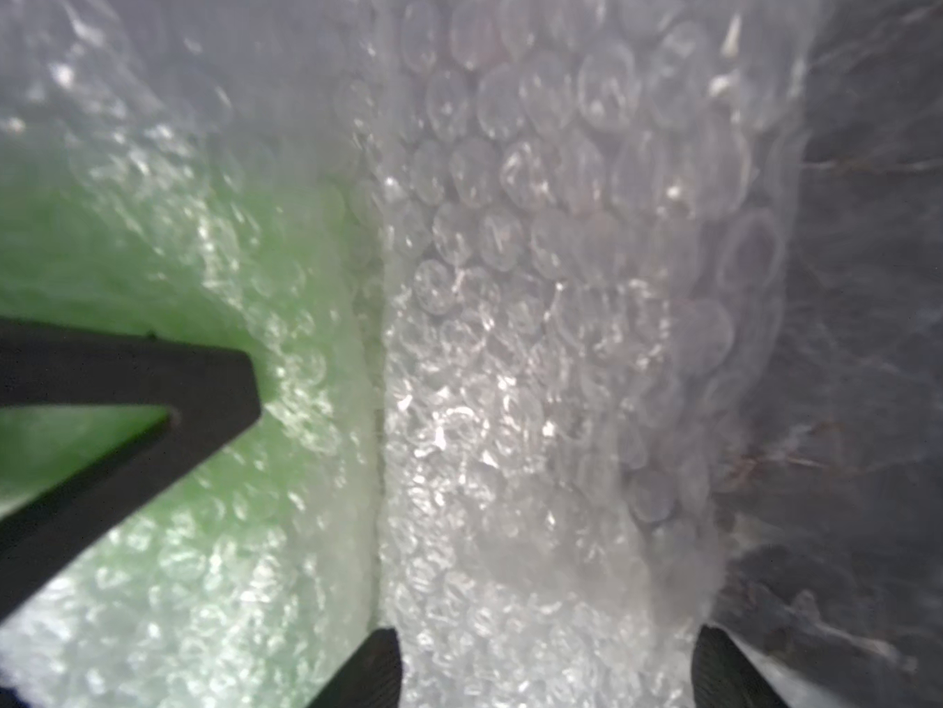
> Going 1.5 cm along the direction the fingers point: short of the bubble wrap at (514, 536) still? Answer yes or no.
yes
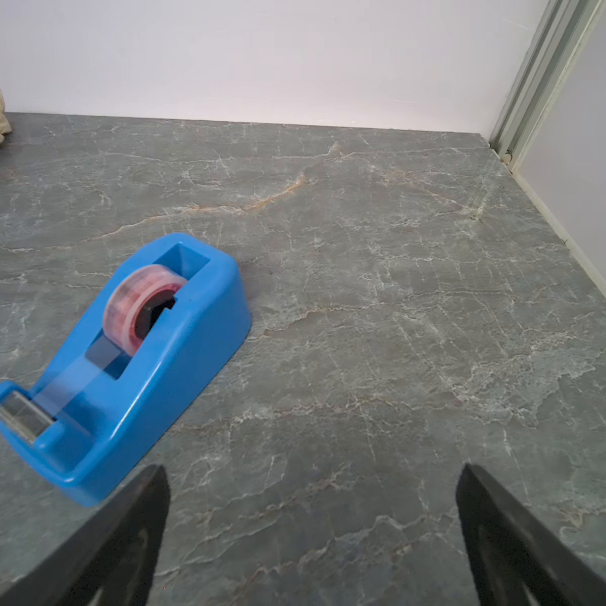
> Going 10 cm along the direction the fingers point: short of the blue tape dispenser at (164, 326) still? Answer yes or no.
no
